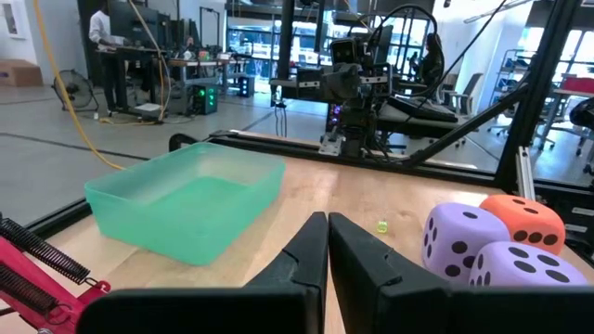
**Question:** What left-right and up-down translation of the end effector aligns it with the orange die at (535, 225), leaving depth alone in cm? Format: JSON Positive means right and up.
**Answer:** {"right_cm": 27.4, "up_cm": -13.1}

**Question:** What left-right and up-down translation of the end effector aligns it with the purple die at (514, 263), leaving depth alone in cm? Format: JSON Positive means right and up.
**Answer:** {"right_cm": 19.1, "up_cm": -12.2}

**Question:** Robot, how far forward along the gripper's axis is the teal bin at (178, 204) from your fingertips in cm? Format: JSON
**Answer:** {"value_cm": 33.5}

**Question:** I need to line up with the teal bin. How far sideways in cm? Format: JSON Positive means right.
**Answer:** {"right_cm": -20.5}

